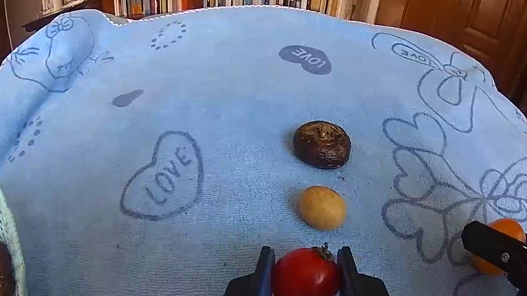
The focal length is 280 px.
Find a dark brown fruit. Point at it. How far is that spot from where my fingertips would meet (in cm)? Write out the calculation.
Where the fingertips would meet: at (303, 258), depth ≈ 13.1 cm
Dark brown fruit: at (323, 144), depth ≈ 19.0 cm
Ahead = object depth - fingertip depth = 19.0 - 13.1 = 5.9 cm
Right of the fingertips ≈ 1.4 cm
Down from the fingertips ≈ -6.4 cm
Total distance = √(ahead² + right² + down²) = √(5.9² + 1.4² + (-6.4)²) = 8.8 cm
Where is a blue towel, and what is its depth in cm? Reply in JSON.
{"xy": [138, 146], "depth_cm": 18.5}
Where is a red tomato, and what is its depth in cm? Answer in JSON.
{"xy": [305, 278], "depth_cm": 10.4}
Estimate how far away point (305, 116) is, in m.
0.237
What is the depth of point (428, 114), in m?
0.270
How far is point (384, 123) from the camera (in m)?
0.247
